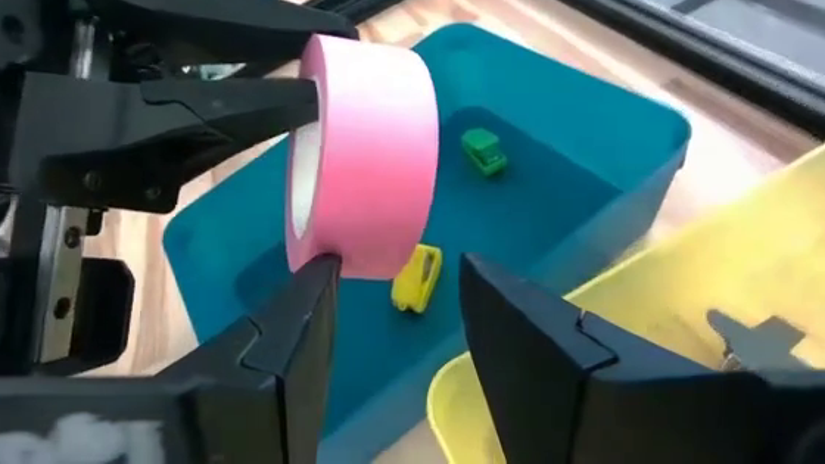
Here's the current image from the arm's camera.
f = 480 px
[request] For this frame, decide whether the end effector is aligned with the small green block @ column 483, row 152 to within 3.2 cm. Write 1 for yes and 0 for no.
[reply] 0
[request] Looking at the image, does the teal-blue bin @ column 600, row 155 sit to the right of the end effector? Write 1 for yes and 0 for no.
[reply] 1
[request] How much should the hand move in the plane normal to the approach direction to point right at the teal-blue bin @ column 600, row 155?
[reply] Right by 13.6 cm and down by 2.2 cm
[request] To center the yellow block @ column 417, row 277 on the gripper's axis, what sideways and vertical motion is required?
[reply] Right by 2.2 cm and down by 8.8 cm
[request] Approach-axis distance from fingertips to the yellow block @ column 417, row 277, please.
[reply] 15.5 cm
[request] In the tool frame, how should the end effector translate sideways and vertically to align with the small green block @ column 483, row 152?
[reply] Right by 7.3 cm and down by 3.0 cm
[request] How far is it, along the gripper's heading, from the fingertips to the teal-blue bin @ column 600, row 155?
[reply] 18.9 cm
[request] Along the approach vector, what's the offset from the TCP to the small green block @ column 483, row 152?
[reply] 22.3 cm
